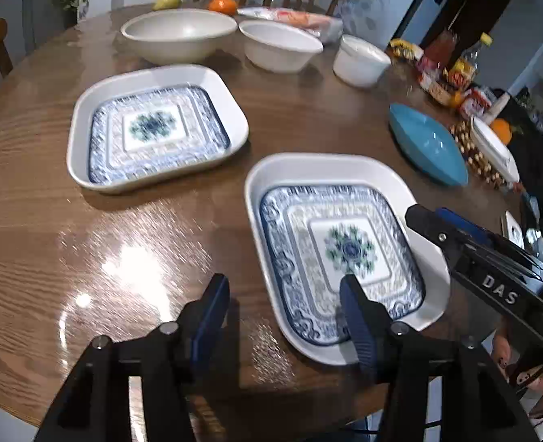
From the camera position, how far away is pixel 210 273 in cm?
14.0

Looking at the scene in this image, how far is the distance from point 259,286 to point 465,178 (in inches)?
11.66

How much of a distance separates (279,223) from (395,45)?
2.502 ft

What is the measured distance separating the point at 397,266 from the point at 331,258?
5.6 cm

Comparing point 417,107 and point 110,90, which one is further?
point 417,107

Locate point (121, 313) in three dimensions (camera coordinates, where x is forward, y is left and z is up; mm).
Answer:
(113, 85, -52)

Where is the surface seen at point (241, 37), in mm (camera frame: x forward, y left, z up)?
(337, 57, 312)

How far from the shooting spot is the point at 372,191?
0.201m

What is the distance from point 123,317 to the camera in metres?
0.113

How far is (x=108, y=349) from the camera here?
0.197 feet

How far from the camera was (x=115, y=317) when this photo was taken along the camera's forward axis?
0.111 m

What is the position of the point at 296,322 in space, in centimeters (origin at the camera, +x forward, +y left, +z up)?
(13.3, -1.4, -5.8)

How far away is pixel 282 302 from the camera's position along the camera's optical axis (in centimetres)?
13.5

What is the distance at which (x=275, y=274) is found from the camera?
0.144 m

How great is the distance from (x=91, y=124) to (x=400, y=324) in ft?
0.853

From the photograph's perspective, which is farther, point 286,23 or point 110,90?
point 286,23

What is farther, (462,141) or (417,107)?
(417,107)

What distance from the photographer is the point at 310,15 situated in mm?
359

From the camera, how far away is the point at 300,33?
0.285m

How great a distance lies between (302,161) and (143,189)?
119mm

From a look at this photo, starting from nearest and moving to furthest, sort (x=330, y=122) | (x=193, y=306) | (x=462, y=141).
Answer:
(x=193, y=306) → (x=330, y=122) → (x=462, y=141)

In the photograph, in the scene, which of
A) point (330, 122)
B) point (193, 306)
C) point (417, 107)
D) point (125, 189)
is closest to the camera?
point (193, 306)

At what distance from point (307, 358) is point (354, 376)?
3.4cm
